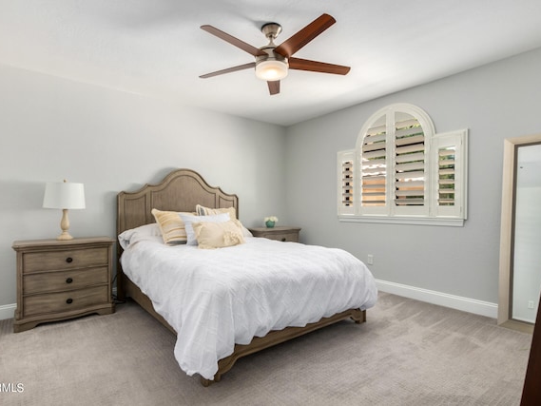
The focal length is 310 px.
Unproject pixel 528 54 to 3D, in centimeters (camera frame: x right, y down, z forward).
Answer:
(239, -138, 297)

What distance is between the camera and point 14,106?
315 centimetres

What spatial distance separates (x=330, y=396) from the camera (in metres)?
1.88

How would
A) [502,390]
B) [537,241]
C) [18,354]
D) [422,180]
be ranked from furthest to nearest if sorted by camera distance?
[422,180], [537,241], [18,354], [502,390]

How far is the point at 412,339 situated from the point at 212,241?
2044 millimetres

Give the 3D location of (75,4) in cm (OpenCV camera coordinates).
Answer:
(-137, -140, 215)

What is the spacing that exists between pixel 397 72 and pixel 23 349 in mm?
4279

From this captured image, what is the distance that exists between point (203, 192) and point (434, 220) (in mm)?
2970

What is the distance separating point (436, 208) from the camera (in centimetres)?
358

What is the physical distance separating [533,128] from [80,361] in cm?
429

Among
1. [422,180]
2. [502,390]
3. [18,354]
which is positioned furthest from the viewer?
[422,180]

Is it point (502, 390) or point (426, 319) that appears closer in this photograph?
point (502, 390)

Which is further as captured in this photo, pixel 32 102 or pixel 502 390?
pixel 32 102

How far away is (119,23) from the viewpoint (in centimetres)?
238

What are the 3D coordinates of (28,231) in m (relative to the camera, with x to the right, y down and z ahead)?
(-2.56, 0.30, 3.22)

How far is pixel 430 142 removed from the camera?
363 centimetres

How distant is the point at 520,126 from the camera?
3.02 meters

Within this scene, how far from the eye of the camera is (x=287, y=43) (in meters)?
2.24

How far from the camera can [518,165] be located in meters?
3.03

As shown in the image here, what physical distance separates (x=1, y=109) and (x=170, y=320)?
2.80 metres

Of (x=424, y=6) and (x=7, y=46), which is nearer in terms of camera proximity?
(x=424, y=6)

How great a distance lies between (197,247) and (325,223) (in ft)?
7.56

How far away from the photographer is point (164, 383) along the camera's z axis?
6.52ft
